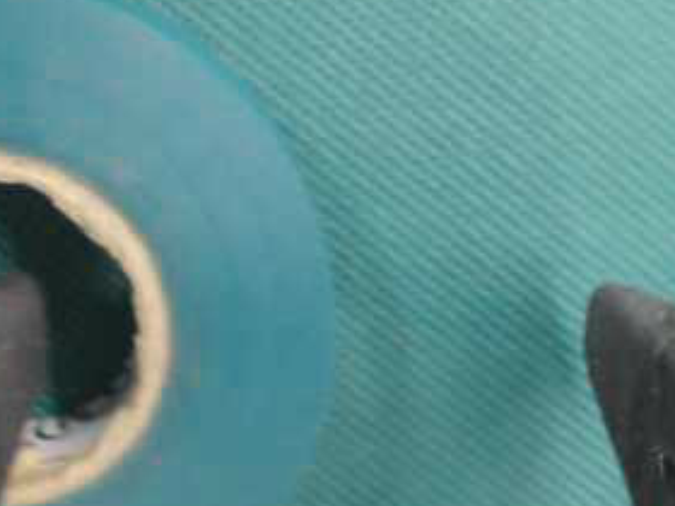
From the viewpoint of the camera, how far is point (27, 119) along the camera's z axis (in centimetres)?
15.0

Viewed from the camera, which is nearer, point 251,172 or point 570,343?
point 251,172

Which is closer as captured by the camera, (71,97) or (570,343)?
(71,97)

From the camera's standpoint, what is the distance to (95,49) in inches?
5.86

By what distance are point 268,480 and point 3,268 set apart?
39 millimetres

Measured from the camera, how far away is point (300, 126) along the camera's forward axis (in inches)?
6.65

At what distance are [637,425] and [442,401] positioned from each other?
0.105ft

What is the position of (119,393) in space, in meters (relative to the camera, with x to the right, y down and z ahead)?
(-0.023, 0.015, 0.163)

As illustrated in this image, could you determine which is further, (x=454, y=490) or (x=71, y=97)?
(x=454, y=490)

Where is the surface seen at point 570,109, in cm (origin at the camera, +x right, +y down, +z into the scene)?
(2.6, -1.6, 17.0)

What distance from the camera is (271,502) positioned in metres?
0.159

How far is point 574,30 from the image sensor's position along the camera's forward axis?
169 millimetres

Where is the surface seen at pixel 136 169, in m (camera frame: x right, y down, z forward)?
(-0.020, -0.008, 0.152)

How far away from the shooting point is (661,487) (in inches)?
5.72

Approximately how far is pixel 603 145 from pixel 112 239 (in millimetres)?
56

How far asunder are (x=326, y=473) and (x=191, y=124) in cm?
4.9

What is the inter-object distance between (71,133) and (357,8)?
3.6 cm

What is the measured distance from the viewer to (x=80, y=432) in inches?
6.33

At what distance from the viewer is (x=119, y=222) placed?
0.499 feet

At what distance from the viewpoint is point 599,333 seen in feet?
0.529
